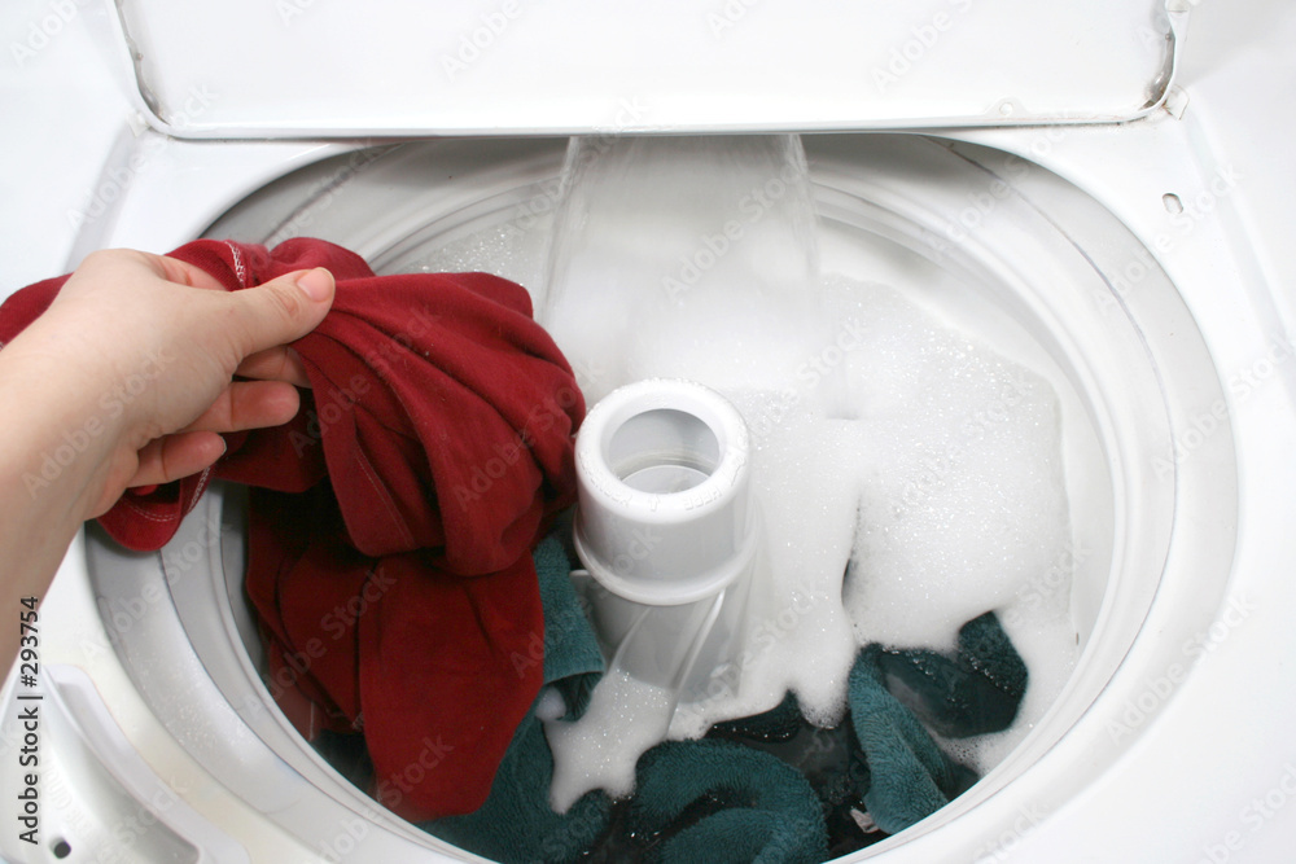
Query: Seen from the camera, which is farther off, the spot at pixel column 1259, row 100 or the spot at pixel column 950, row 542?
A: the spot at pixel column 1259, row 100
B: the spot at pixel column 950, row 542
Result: B
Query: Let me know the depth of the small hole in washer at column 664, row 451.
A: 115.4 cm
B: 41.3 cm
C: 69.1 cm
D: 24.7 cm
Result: C
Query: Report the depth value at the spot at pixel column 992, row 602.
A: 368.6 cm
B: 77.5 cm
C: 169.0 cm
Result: B
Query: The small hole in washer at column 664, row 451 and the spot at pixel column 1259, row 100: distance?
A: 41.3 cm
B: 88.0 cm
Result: A
